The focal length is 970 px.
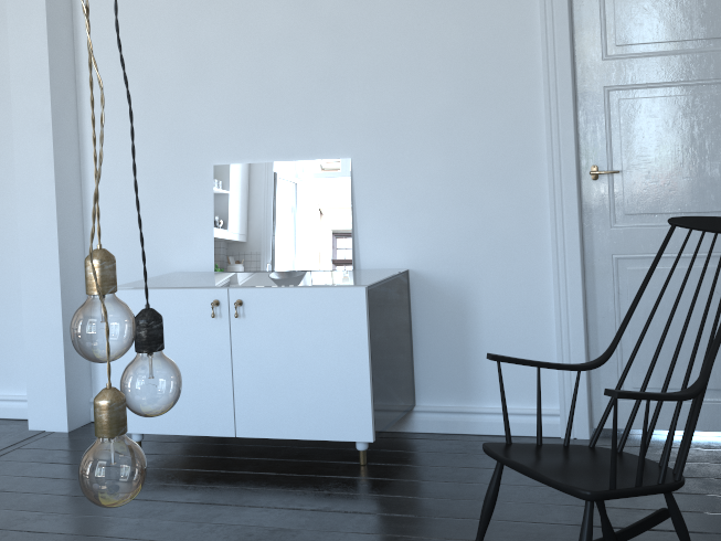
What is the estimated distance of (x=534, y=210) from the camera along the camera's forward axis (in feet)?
13.6

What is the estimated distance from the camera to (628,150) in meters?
4.02

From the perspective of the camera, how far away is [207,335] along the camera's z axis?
4.14 m

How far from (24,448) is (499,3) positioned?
9.60 ft

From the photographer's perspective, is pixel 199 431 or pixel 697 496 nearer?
pixel 697 496

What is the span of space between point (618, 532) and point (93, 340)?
2286 millimetres

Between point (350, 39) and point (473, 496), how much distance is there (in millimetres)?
2049

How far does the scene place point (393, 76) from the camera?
14.1 feet

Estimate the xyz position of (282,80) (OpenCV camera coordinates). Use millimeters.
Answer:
(-365, -883, 4485)

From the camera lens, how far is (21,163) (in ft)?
15.8

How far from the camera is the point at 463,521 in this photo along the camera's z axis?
3366 mm

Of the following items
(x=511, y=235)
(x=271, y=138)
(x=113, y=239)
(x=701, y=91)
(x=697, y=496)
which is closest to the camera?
(x=697, y=496)

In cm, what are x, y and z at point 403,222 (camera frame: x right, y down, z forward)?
(19, -22, 436)

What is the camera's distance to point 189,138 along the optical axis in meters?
4.69

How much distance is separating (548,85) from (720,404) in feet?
4.96

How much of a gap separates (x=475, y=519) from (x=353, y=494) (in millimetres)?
532

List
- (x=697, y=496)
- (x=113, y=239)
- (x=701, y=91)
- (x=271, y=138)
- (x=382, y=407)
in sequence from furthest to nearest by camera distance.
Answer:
(x=382, y=407)
(x=113, y=239)
(x=271, y=138)
(x=701, y=91)
(x=697, y=496)

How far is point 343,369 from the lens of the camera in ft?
12.9

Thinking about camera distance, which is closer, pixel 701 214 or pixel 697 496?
pixel 697 496

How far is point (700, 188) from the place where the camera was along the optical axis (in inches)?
155

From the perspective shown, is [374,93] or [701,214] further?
[374,93]

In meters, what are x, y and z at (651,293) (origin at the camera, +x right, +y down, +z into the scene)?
(1.23, 0.10, 4.06)

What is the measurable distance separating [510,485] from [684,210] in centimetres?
133
